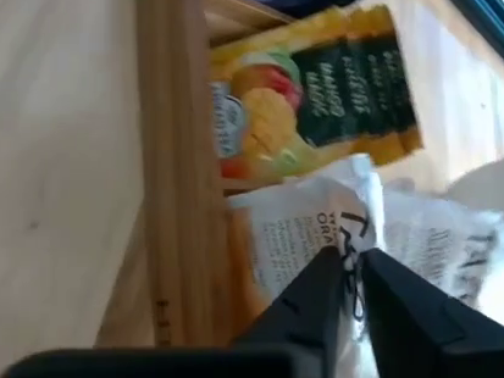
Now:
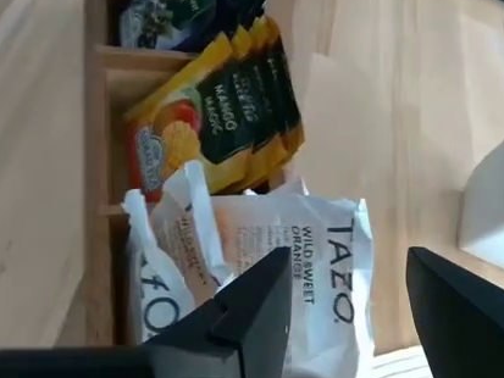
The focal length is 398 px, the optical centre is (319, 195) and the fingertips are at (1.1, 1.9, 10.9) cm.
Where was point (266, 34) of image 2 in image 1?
[382, 24]
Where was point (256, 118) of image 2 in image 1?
[368, 111]
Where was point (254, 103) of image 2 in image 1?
[366, 94]
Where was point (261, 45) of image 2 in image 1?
[377, 35]
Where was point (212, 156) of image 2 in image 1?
[311, 138]
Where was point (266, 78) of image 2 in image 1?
[382, 73]
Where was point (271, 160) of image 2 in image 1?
[382, 156]
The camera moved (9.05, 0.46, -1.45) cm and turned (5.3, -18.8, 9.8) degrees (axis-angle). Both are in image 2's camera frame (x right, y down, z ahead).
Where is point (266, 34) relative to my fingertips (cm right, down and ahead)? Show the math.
In image 1: (382, 24)
Lens distortion: small
Without the rotation = (382, 24) rotated by (-5.3, 18.8, -9.8) degrees = (492, 31)
Shift in x = 492 - 266 = 226 px
Pixels from centre = 492 - 319 = 173 px
Depth = (focal length * move right - pixels from centre * move ahead) / shift = (398 * 9.05 - 173 * (-1.45)) / 226 = (3601.9 - (-250.85)) / 226 = 3852.75 / 226 = 17.0 cm
Right of the camera = (x - centre x) * depth / focal length = (266 - 319) * 17.0 / 398 = -2.3 cm
Down from the camera = (y - centre y) * depth / focal length = (34 - 195) * 17.0 / 398 = -6.9 cm
Offset = (right, down, depth) - fingertips = (-2.3, -6.9, 17.0) - (1.1, 1.9, 10.9) = (-3.4, -8.8, 6.1) cm
Would the fingertips close on that exact spot? no
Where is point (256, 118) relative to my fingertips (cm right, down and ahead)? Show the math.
In image 1: (368, 111)
Lens distortion: small
Without the rotation = (368, 111) rotated by (-5.3, 18.8, -9.8) degrees = (495, 123)
Shift in x = 495 - 256 = 239 px
Pixels from centre = 495 - 319 = 176 px
Depth = (focal length * move right - pixels from centre * move ahead) / shift = (398 * 9.05 - 176 * (-1.45)) / 239 = (3601.9 - (-255.2)) / 239 = 3857.1 / 239 = 16.1 cm
Right of the camera = (x - centre x) * depth / focal length = (256 - 319) * 16.1 / 398 = -2.5 cm
Down from the camera = (y - centre y) * depth / focal length = (118 - 195) * 16.1 / 398 = -3.1 cm
Offset = (right, down, depth) - fingertips = (-2.5, -3.1, 16.1) - (1.1, 1.9, 10.9) = (-3.6, -5.0, 5.2) cm
Would the fingertips close on that exact spot? no
